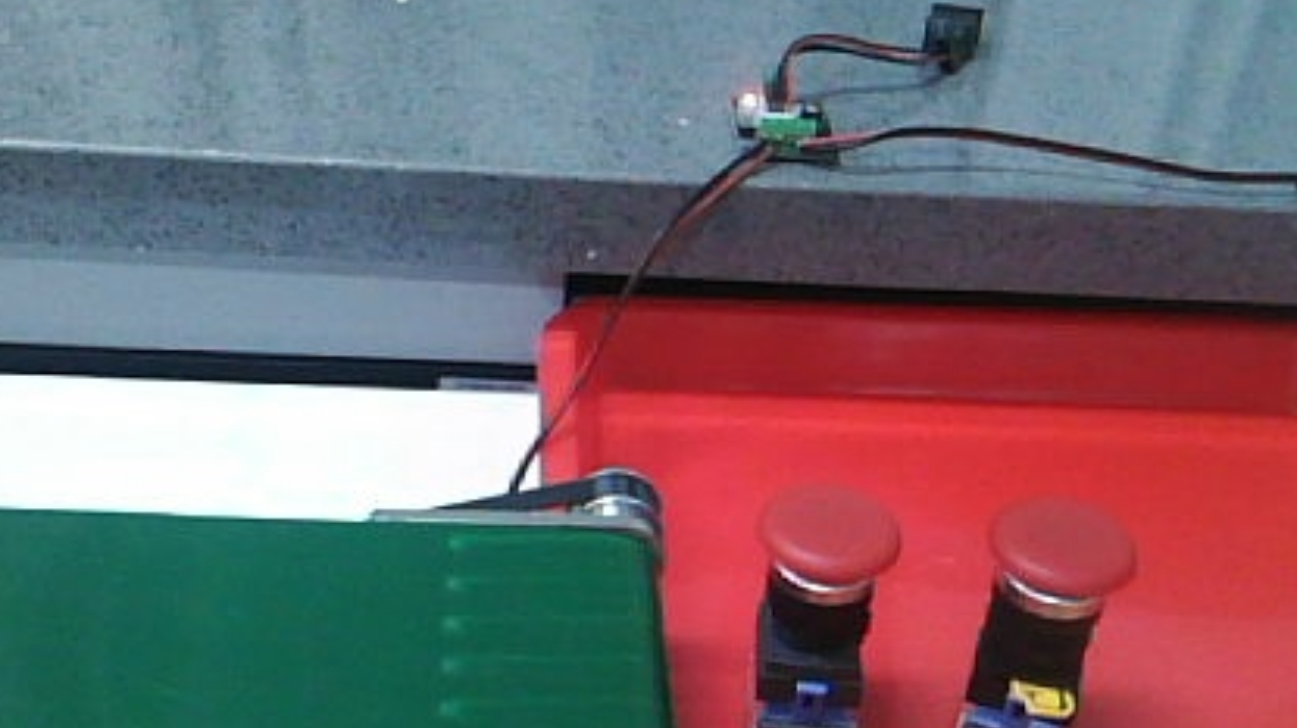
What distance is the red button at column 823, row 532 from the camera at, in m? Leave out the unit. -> 0.408
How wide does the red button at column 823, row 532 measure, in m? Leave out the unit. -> 0.036
